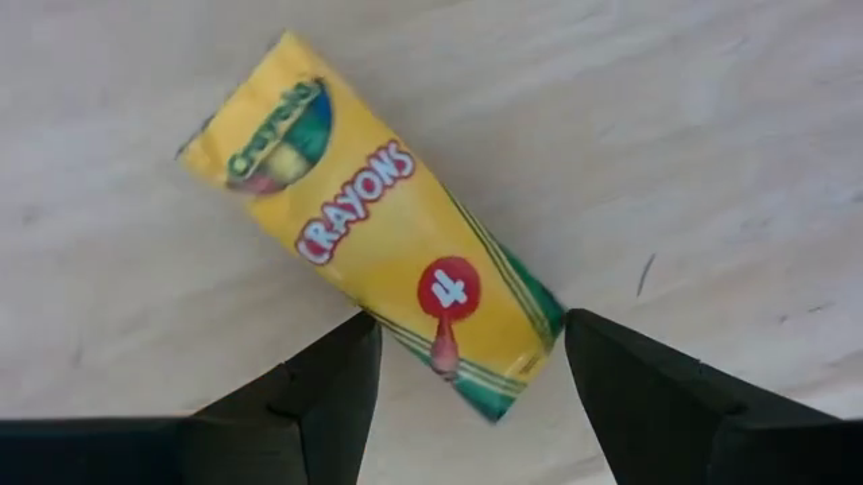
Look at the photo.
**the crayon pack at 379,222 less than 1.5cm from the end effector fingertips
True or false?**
False.

